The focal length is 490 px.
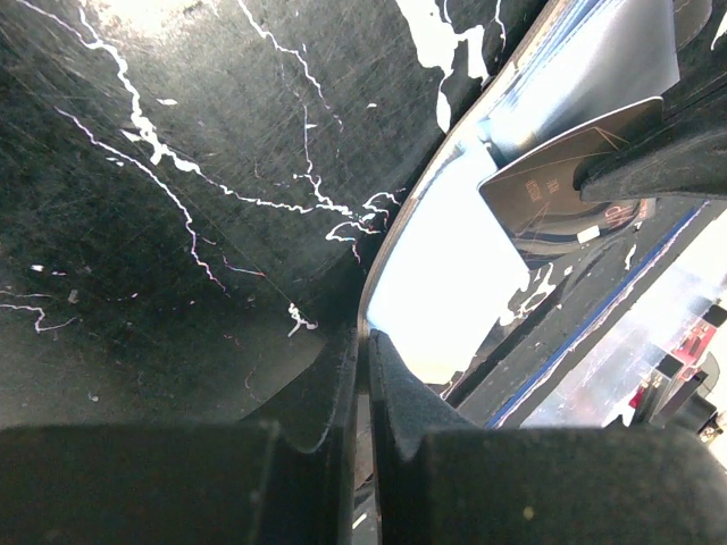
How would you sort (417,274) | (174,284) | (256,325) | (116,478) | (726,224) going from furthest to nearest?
(726,224)
(417,274)
(256,325)
(174,284)
(116,478)

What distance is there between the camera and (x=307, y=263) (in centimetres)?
13.0

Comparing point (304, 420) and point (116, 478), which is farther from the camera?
point (304, 420)

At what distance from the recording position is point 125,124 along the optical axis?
0.272 feet

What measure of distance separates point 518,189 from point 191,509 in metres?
0.15

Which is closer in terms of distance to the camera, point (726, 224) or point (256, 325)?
point (256, 325)

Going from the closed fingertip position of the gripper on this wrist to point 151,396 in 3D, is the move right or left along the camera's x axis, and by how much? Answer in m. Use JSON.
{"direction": "left", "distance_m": 0.052}

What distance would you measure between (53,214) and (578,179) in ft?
0.49

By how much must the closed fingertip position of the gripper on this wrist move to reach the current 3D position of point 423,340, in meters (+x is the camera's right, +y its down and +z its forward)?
(0.023, 0.006, 0.032)

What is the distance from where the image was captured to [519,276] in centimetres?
20.1

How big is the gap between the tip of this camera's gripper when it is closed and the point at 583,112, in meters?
0.10

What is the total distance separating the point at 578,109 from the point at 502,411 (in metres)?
0.23

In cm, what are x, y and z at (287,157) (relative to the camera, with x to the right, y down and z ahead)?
(-1.6, -2.5, 10.7)

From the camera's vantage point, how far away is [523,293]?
23.4 cm

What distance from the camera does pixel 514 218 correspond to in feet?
0.55

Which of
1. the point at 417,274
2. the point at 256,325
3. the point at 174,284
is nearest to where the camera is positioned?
the point at 174,284

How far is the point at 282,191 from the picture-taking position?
4.39 inches

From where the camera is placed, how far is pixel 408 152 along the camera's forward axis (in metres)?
0.13

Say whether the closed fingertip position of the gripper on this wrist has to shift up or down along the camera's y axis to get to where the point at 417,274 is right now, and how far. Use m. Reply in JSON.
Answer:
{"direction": "up", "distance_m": 0.019}

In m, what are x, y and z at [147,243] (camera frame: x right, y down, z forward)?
(-0.043, -0.006, 0.098)

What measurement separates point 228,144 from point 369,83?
35 millimetres

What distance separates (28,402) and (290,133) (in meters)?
0.08

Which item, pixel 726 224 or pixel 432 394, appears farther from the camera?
pixel 726 224

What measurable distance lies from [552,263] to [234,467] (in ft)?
0.75

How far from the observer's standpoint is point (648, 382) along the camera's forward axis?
748 mm

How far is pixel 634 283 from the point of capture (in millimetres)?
347

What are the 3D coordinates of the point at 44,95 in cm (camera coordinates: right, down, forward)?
(-4.8, -2.6, 7.4)
